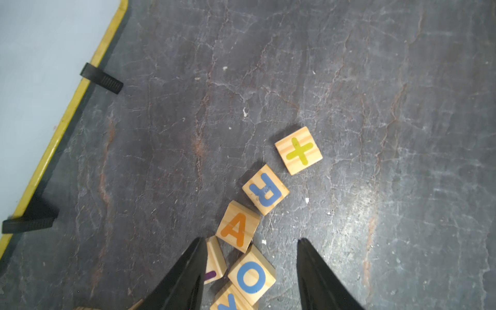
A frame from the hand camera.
(1) Does the extended centerline of the gripper come within 3.2 cm of the cube at 252,272?
Solution: no
